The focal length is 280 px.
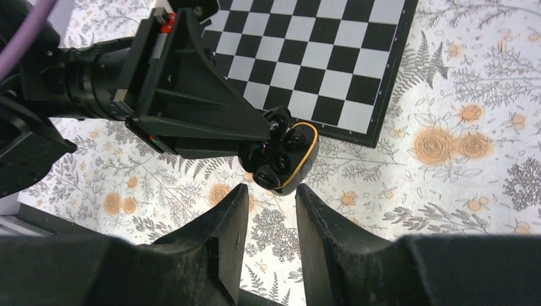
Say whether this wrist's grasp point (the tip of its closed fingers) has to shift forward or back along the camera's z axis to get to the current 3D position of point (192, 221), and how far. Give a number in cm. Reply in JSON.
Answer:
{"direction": "back", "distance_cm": 5.5}

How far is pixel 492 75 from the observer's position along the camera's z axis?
317 mm

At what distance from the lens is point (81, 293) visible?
0.030 meters

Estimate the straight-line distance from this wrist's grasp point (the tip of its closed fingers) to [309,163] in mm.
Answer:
58

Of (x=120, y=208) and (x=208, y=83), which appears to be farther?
(x=120, y=208)

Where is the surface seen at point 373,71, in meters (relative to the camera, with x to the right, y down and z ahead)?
(0.125, -0.105, 0.342)

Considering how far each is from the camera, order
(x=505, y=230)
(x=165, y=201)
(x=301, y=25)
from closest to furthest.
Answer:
(x=505, y=230) → (x=301, y=25) → (x=165, y=201)

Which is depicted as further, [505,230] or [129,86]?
[505,230]

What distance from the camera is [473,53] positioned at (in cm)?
32.7

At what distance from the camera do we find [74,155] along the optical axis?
1.736ft

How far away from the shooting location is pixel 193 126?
176 mm

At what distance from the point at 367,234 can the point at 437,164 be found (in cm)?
29.1

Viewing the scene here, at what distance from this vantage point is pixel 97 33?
1.844 ft

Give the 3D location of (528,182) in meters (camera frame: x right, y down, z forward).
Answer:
(0.272, 0.028, 0.291)

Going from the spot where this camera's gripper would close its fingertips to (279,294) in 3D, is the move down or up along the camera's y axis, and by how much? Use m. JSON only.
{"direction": "down", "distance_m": 0.163}

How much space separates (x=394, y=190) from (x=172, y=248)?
0.319 metres

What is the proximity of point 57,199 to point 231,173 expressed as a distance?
37.7cm

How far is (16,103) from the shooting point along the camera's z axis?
20.2 centimetres

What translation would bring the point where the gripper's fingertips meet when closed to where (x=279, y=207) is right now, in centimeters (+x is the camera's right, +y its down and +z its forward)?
(1.0, 5.2, 22.9)

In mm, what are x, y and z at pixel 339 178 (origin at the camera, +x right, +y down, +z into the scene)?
(85, 28, 358)

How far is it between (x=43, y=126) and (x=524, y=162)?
18.14 inches

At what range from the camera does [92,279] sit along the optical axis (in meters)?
0.031

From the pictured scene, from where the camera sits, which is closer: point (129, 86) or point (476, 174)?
point (129, 86)

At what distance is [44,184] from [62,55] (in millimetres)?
470

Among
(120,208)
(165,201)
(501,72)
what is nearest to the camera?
(501,72)

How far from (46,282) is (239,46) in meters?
0.424

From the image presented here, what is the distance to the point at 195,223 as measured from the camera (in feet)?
0.302
